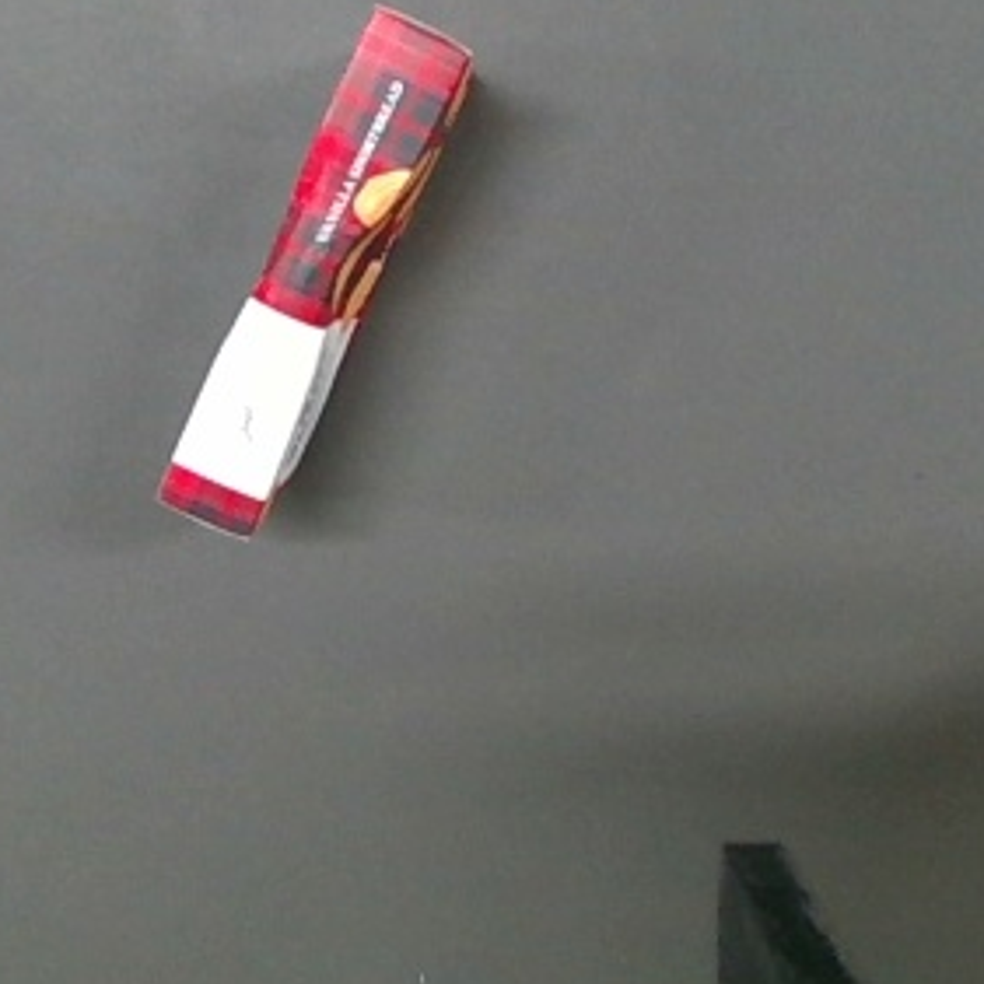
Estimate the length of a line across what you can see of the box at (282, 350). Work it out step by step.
True span ≈ 21.7 cm
Edges: (203, 524), (429, 30)
Span in pixels = √((429 − 203)² + (524 − 30)²) = 543 px
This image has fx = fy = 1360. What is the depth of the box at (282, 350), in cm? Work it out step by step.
Depth = focal length × true span ÷ span in pixels = 1360 × 21.7 ÷ 543 = 54.3 cm
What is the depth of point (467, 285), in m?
0.620
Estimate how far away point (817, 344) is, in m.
0.618
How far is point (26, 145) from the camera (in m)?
0.618
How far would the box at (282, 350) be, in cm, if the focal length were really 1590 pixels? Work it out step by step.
Depth = focal length × true span ÷ span in pixels = 1590 × 21.7 ÷ 543 = 63.5 cm
